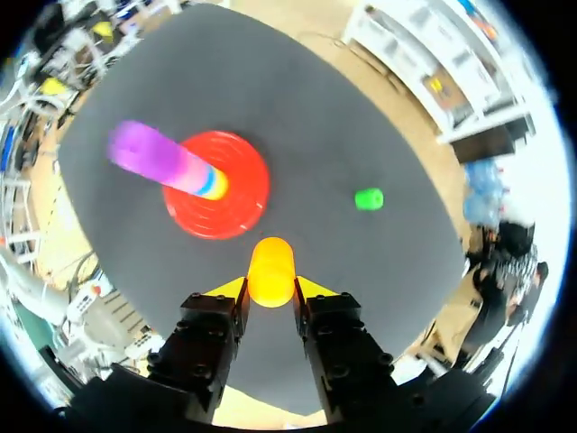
distance the green cylinder at [369, 198] to pixel [384, 199]: 68 mm
pixel [167, 83] z distance from camera: 282 mm
the orange cylinder at [270, 271] z distance from camera: 107 mm
the green cylinder at [369, 198] z-depth: 272 mm
lens-to-pixel [367, 92] distance: 1015 mm
direct distance pixel [367, 92]–the orange cylinder at [270, 271]: 1387 mm
